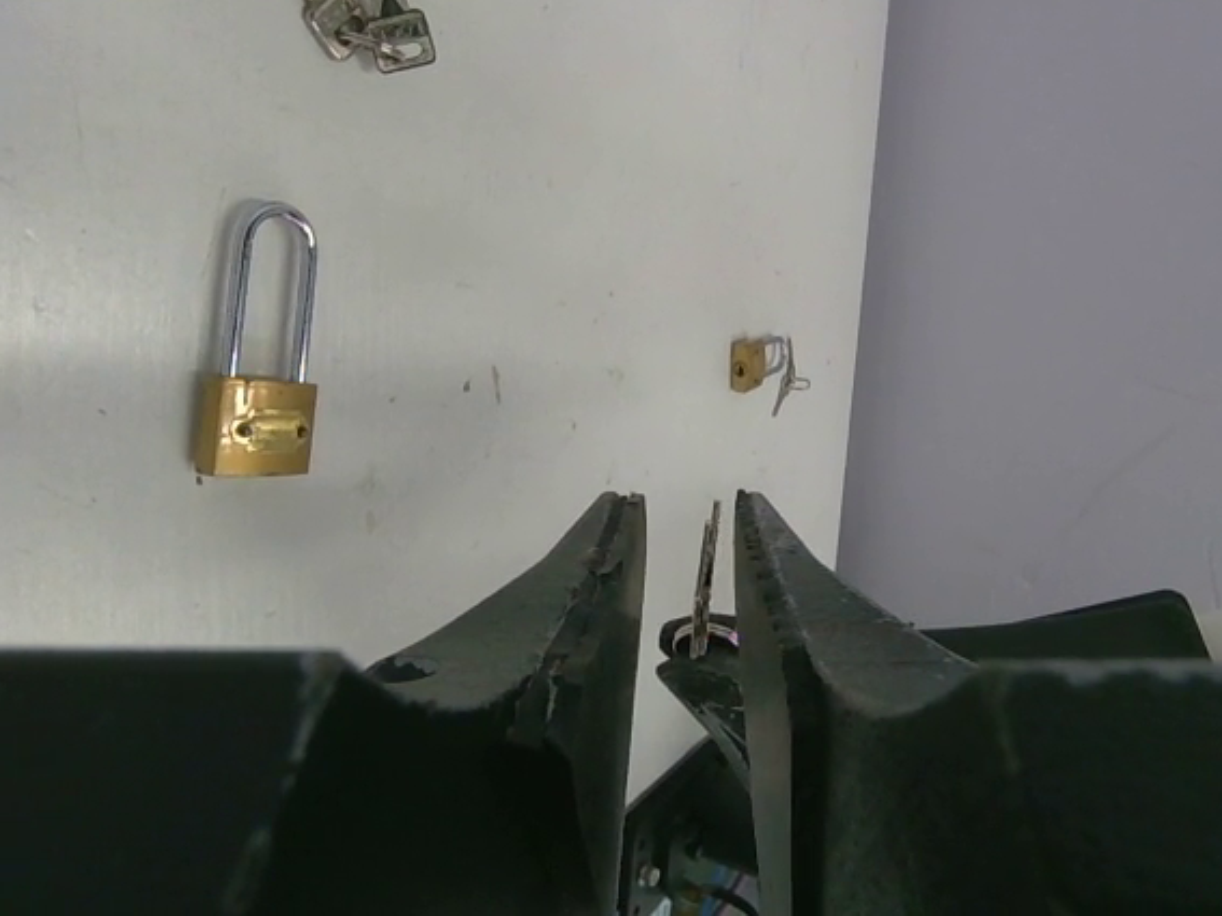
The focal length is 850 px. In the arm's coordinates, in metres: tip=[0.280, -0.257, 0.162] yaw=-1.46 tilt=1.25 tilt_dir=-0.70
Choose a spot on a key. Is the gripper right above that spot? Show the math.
Key: pixel (332, 11)
Going straight down, the gripper lands at: (171, 436)
Gap right in the image ≈ 0.051 m
Gap up in the image ≈ 0.112 m
Image right, in the arm's axes = (cos(yaw), sin(yaw)) = (cos(-1.46), sin(-1.46)) = (0.111, -0.994)
Image up, in the arm's axes = (-sin(yaw), cos(yaw)) = (0.994, 0.111)
Move = gap right * image right + gap up * image up = 0.051 * (0.111, -0.994) + 0.112 * (0.994, 0.111) = (0.117, -0.038) m
Goal = tip + move = (0.280, -0.257) + (0.117, -0.038) = (0.397, -0.295) m
Length of the move = sqrt(0.117^2 + (-0.038)^2) = 0.123 m
Lined up (within 0.02 m)? 0.123 >= 0.02, so no
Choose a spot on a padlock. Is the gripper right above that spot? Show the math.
Padlock: pixel (257, 419)
Going straight down, the gripper lands at: (171, 436)
Gap right in the image ≈ 0.016 m
Gap up in the image ≈ 0.002 m
Image right, in the arm's axes = (cos(yaw), sin(yaw)) = (cos(-1.46), sin(-1.46)) = (0.111, -0.994)
Image up, in the arm's axes = (-sin(yaw), cos(yaw)) = (0.994, 0.111)
Move = gap right * image right + gap up * image up = 0.016 * (0.111, -0.994) + 0.002 * (0.994, 0.111) = (0.004, -0.016) m
Goal = tip + move = (0.280, -0.257) + (0.004, -0.016) = (0.284, -0.273) m
Length of the move = sqrt(0.004^2 + (-0.016)^2) = 0.016 m
Lined up (within 0.02 m)? 0.016 < 0.02, so yes
